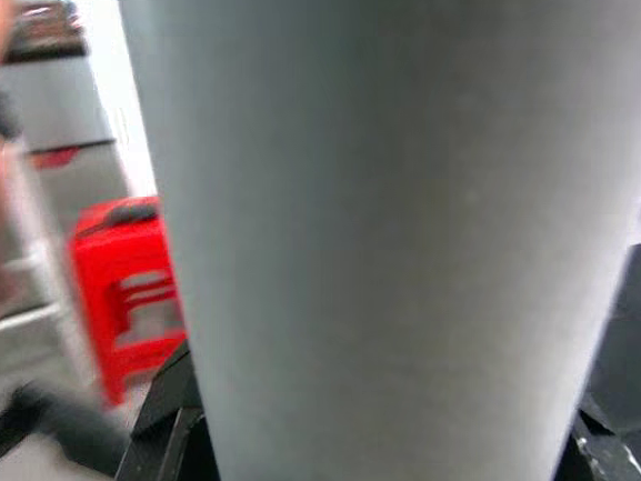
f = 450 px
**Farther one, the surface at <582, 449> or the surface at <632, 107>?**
The surface at <582, 449>.

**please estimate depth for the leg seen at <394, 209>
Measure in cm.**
4.0 centimeters.

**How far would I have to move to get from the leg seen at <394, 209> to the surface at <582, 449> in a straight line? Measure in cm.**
5.1 centimeters.

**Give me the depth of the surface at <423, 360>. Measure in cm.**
4.8 centimeters.

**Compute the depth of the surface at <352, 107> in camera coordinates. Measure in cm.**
3.7 centimeters.

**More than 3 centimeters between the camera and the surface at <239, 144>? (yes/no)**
Yes.

